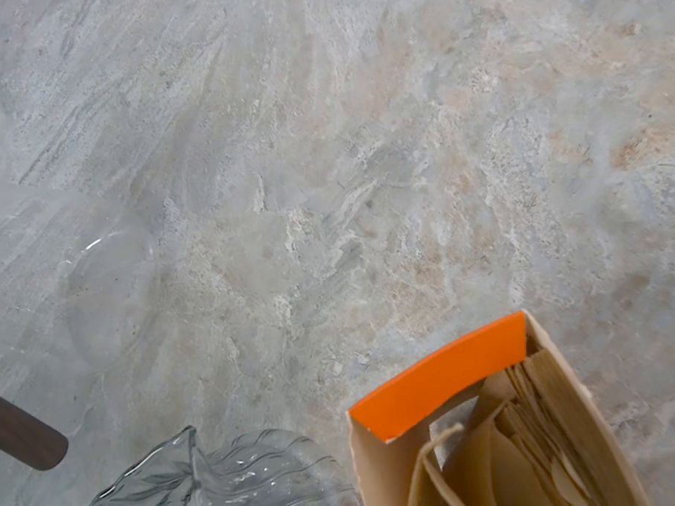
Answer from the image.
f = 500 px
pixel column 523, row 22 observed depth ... 28 cm
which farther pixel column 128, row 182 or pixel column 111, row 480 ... Pixel column 128, row 182
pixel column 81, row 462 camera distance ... 35 cm
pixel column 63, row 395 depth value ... 37 cm
